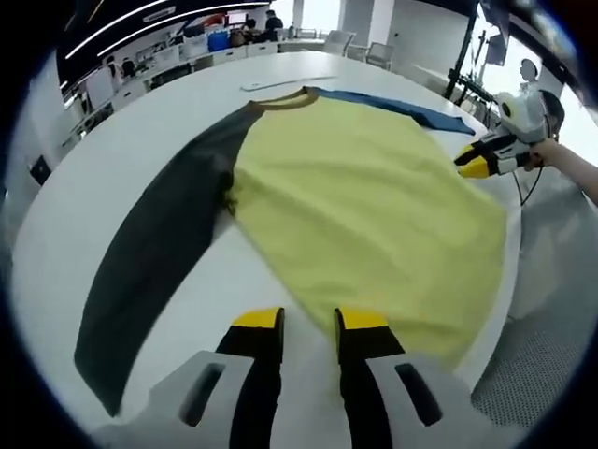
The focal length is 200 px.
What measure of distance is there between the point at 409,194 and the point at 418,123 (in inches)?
9.52

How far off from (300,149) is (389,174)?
0.335 ft

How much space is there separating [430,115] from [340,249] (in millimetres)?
430

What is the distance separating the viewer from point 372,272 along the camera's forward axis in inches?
5.35

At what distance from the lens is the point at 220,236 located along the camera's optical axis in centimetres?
14.9

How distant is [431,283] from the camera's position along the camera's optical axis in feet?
0.427

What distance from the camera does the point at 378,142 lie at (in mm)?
235

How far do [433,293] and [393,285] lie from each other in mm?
37

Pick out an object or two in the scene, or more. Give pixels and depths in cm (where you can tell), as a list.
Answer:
- thin flat white strip (285, 83): 38.4 cm
- large white table (121, 122)
- chair (378, 54)

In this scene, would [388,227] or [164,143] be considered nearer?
[388,227]

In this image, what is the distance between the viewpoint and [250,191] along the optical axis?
0.170m

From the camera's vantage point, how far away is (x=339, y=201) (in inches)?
6.62

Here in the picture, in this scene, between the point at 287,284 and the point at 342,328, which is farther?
the point at 287,284

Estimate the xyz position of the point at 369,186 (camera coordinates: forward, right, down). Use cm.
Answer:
(18.1, 5.8, -3.5)

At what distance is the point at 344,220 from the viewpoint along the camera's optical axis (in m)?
0.158

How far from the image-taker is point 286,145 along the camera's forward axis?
21.7cm

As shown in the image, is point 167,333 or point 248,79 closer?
point 167,333

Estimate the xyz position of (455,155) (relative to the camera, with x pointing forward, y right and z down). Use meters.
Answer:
(0.258, 0.254, -0.117)
